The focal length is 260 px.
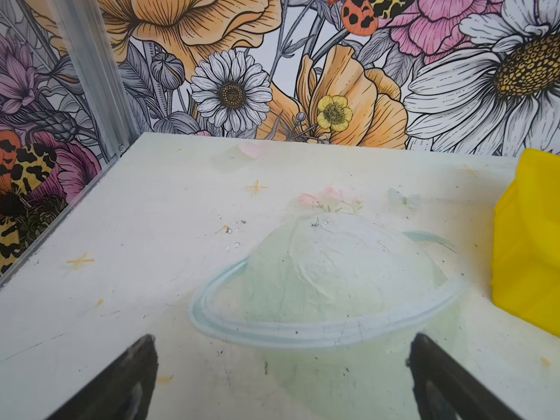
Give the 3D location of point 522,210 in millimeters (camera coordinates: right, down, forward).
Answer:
(204, 0, 212)

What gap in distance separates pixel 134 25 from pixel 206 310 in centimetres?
37.9

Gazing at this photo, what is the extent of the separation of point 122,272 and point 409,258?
0.918ft

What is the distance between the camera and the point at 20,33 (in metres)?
0.28

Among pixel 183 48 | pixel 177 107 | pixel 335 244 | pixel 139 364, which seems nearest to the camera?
pixel 139 364

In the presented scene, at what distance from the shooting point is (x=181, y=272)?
24.3 cm

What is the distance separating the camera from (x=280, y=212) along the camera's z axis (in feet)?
1.01

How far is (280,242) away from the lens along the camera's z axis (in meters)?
0.27

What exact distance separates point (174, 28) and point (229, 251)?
31.0cm

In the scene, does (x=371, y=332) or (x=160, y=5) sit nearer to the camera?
(x=371, y=332)

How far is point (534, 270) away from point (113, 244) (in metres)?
0.37

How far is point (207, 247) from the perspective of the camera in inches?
10.44

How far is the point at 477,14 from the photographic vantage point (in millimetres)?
330

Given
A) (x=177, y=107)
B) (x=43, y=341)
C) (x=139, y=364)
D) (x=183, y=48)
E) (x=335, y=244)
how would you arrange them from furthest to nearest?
(x=177, y=107) > (x=183, y=48) > (x=335, y=244) > (x=43, y=341) > (x=139, y=364)

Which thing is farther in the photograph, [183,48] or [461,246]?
[183,48]

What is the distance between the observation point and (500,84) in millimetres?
378

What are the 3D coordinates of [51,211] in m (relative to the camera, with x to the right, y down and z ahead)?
(-0.295, 0.002, 0.341)

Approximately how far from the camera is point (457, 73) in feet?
1.22

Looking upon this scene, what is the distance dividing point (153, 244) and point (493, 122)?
1.739 feet

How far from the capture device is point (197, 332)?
8.08 inches

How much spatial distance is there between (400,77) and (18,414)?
0.51 meters

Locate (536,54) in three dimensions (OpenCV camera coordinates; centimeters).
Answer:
(36.3, -20.5, 35.3)

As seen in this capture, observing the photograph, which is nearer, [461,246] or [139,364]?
[139,364]
